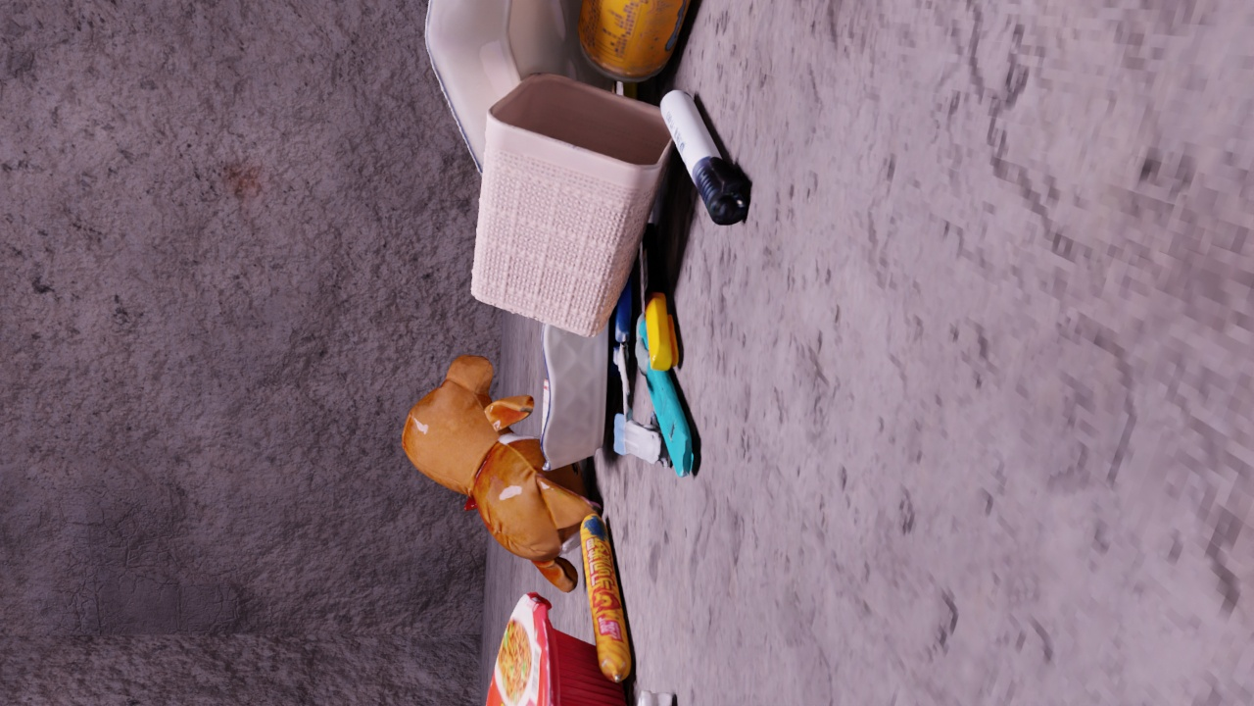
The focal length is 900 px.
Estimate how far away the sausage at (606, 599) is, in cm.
61.0
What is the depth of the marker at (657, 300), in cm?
51.1
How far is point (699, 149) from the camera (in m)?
0.412
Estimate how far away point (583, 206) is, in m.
0.453
